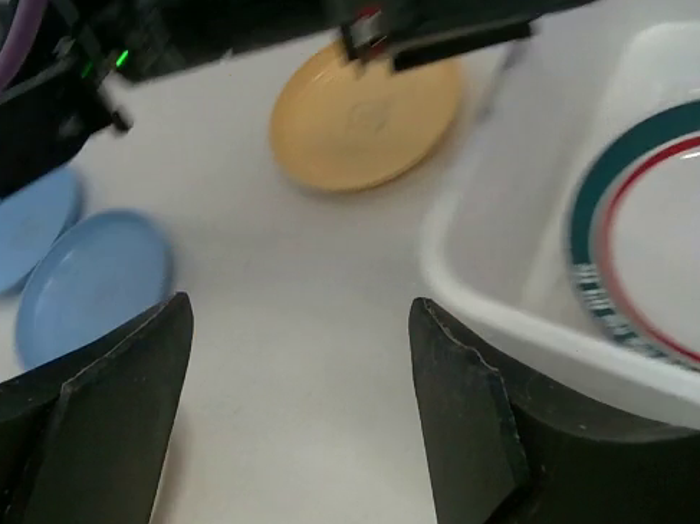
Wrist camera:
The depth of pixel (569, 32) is 14.8 inches.
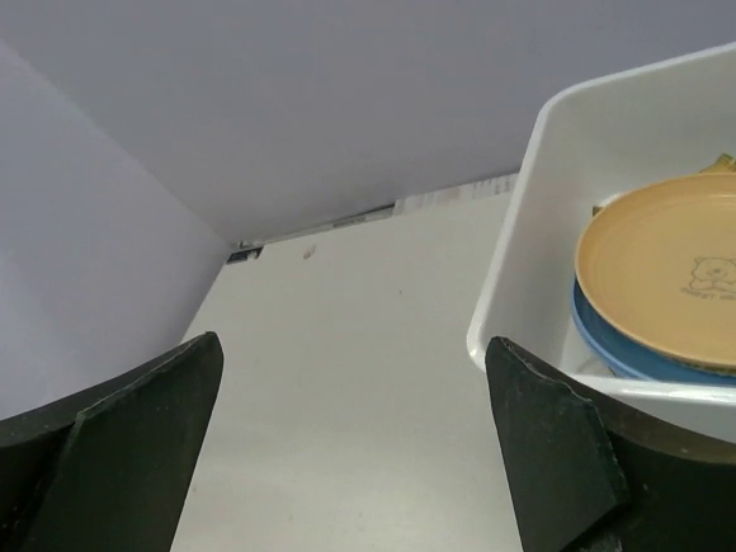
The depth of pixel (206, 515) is 26.1 inches.
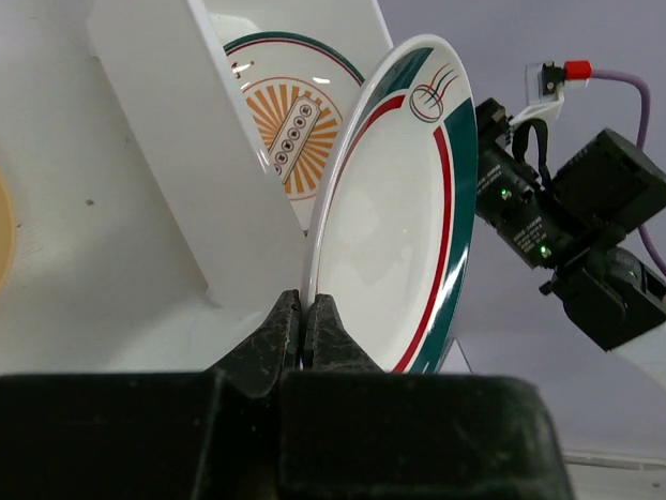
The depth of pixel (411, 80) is 7.7 inches.
